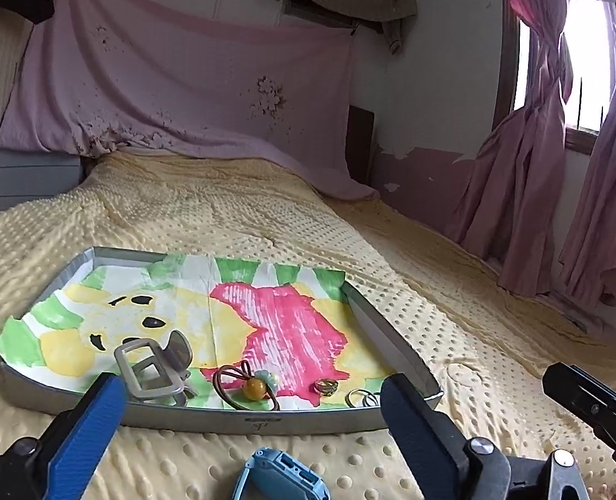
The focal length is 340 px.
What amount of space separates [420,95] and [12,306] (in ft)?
6.065

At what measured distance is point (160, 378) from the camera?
0.196 m

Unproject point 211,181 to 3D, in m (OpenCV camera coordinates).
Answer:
(-0.325, -0.239, 1.099)

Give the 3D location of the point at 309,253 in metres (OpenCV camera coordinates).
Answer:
(0.003, 0.006, 0.637)

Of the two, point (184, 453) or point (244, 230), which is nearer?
point (184, 453)

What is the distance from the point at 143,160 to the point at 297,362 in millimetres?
1125

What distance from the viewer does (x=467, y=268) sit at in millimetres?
1018

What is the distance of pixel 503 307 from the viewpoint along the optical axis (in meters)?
0.805

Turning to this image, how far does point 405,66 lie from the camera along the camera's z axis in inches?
65.86

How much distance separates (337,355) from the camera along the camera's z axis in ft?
1.100

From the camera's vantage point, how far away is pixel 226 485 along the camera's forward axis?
0.161 meters

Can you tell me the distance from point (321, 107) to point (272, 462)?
1.822 m

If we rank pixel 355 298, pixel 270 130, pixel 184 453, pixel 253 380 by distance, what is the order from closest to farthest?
1. pixel 184 453
2. pixel 253 380
3. pixel 355 298
4. pixel 270 130

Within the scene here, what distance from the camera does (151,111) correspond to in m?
1.264

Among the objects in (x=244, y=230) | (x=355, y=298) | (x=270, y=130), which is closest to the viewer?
(x=355, y=298)

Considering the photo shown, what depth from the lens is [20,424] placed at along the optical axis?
13.2 cm

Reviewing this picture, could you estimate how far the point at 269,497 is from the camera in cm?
16.1

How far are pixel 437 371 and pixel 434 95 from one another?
153.3cm

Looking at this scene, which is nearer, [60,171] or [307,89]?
[60,171]

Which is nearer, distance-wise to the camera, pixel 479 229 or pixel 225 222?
pixel 225 222

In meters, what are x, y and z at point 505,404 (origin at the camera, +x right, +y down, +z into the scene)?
(0.241, 0.169, 0.314)

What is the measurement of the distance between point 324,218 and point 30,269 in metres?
0.743

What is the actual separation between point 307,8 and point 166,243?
5.788 feet
